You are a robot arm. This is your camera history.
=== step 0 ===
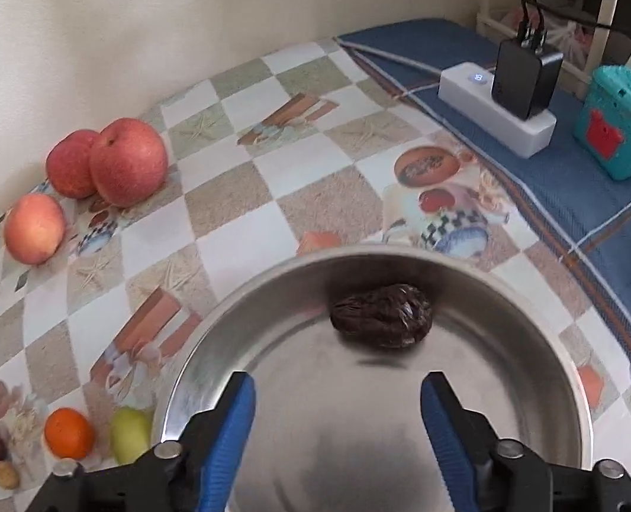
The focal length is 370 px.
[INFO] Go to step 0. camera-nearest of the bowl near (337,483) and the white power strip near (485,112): The bowl
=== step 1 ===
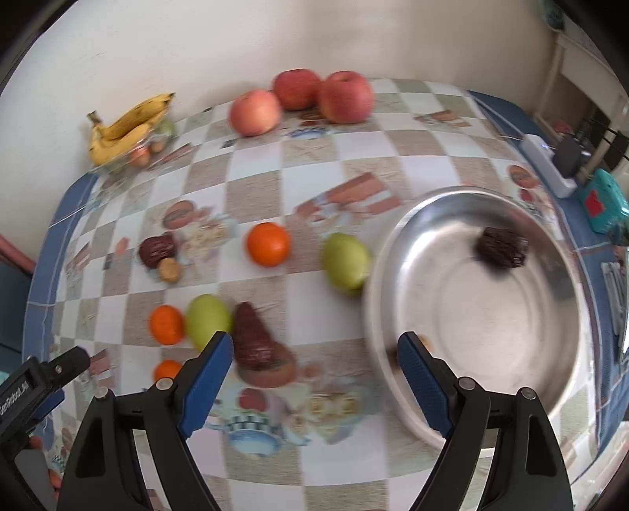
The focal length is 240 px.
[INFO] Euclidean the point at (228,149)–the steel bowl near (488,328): 36.3cm
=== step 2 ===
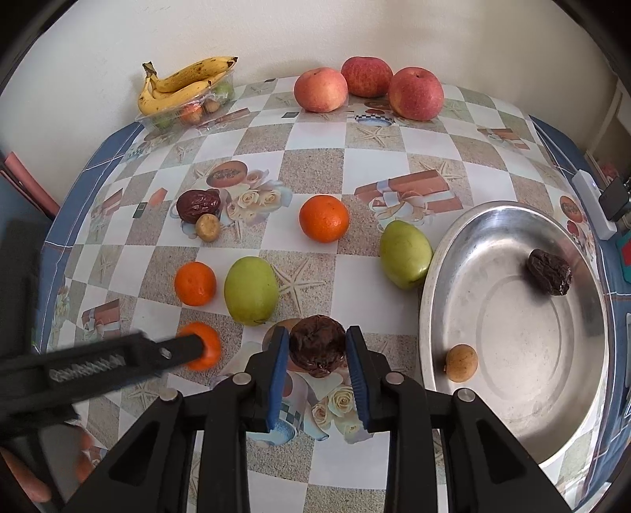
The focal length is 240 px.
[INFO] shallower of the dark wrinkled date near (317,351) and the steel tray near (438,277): The dark wrinkled date
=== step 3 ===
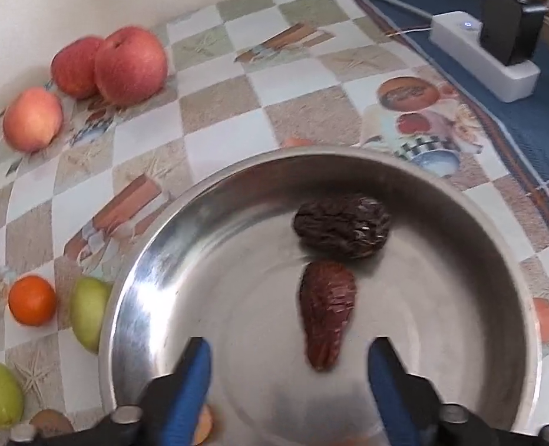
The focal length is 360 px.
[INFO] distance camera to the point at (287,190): 22.6cm
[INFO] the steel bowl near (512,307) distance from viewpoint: 15.3cm
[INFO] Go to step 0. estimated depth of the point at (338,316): 20.2cm
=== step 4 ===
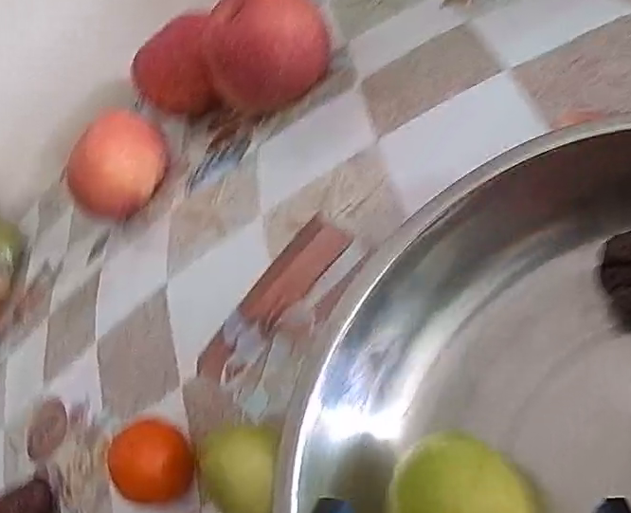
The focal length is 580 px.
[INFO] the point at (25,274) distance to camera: 47.9cm
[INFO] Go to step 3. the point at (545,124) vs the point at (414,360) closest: The point at (414,360)
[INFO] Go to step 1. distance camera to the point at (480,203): 18.6cm
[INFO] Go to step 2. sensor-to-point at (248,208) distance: 22.4cm
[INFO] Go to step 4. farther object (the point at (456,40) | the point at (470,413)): The point at (456,40)
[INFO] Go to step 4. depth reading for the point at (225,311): 27.0cm
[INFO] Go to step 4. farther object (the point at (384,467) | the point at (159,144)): The point at (159,144)
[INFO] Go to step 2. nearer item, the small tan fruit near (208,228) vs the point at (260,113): The small tan fruit near (208,228)
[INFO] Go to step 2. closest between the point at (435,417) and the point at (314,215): The point at (435,417)
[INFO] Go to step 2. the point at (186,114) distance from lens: 30.0cm
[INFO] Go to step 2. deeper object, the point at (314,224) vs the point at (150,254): The point at (150,254)
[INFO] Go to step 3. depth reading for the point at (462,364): 16.6cm
